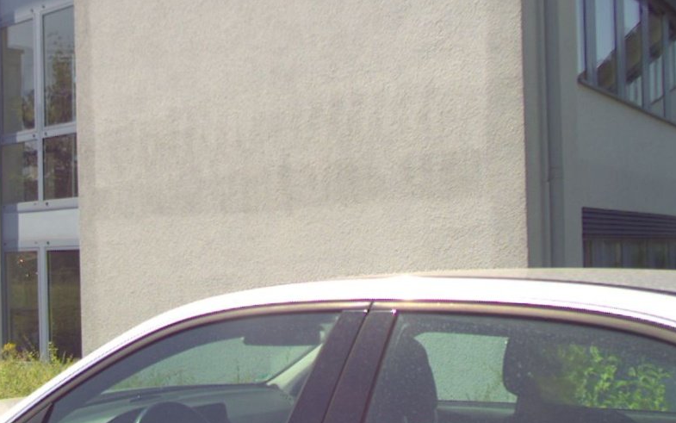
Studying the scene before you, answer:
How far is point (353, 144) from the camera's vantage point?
871 centimetres

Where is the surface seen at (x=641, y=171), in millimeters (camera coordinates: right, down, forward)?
(3522, -443, 11143)

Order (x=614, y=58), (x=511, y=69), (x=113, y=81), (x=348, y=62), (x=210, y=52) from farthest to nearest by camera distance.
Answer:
(x=614, y=58), (x=113, y=81), (x=210, y=52), (x=348, y=62), (x=511, y=69)

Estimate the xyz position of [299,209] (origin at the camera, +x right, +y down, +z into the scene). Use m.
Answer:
(-0.42, -0.01, 9.01)

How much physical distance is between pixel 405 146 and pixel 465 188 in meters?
0.71

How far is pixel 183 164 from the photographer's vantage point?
9.78 meters

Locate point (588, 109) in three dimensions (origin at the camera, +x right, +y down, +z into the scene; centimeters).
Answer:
(247, -100, 940)

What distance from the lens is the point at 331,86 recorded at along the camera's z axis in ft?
29.0

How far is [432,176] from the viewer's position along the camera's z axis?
27.2 feet

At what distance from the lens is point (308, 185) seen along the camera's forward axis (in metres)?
8.96

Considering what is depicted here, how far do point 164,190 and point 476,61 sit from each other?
3867 mm

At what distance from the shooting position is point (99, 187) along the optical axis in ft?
34.4

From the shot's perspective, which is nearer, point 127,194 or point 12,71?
point 127,194

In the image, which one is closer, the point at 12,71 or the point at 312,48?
the point at 312,48

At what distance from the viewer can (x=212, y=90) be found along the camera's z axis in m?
9.62

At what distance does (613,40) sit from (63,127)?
6937 mm

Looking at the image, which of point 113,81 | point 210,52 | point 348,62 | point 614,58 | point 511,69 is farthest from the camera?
point 614,58

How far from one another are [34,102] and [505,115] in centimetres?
758

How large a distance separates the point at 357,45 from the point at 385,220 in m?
1.71

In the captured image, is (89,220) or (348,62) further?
(89,220)

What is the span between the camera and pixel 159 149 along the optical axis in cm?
1002

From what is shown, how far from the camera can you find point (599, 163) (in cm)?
960

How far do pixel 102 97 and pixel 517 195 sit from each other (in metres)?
5.33
